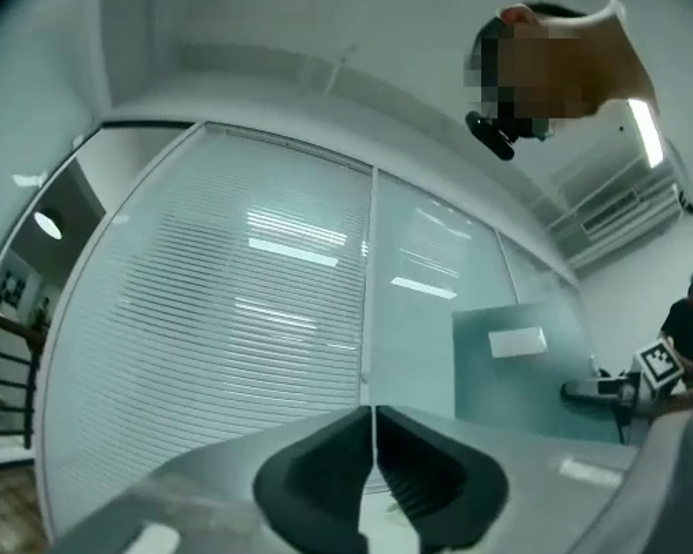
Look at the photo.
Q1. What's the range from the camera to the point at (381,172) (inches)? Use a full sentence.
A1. The point at (381,172) has a depth from the camera of 47.2 in.

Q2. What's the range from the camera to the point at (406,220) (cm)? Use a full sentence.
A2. The point at (406,220) has a depth from the camera of 105.0 cm.

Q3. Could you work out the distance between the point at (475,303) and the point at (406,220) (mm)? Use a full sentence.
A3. In the real scene, the point at (475,303) and the point at (406,220) are separated by 557 mm, point to point.

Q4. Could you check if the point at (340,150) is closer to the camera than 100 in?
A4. yep

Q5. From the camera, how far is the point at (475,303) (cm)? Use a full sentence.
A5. The distance from the camera to the point at (475,303) is 93.2 cm.

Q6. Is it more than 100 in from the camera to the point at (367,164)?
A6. nope

